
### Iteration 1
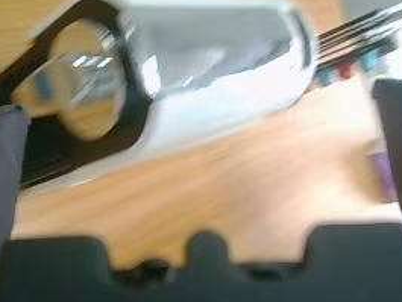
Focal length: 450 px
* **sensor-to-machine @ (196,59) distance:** 255 mm

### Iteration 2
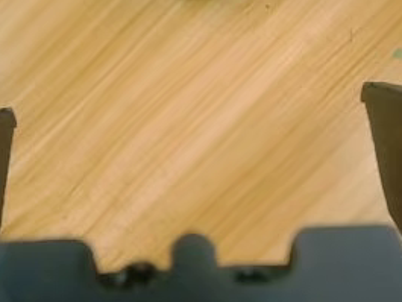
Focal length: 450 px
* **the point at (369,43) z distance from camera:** 301 mm
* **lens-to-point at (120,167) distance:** 311 mm
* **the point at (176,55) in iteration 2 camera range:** 322 mm

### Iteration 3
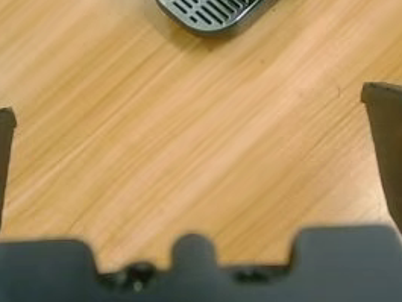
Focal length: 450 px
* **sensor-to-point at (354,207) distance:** 306 mm
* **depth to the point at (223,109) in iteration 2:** 308 mm

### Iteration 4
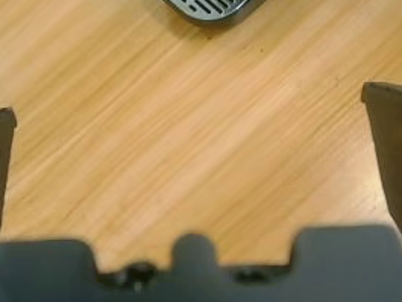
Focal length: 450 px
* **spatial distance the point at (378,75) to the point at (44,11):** 274 mm

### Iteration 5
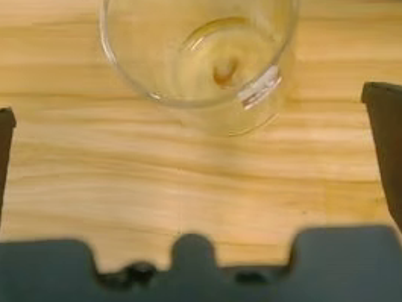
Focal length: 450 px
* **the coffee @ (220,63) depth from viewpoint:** 238 mm
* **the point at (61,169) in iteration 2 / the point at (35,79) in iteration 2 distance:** 73 mm
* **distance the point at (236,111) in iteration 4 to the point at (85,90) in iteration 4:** 121 mm
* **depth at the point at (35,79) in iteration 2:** 335 mm
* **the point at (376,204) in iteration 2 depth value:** 281 mm
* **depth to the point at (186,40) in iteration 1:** 251 mm
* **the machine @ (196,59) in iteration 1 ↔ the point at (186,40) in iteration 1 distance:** 13 mm
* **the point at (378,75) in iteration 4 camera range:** 330 mm
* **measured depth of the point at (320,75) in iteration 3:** 337 mm
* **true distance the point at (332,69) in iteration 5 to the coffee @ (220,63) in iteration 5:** 57 mm
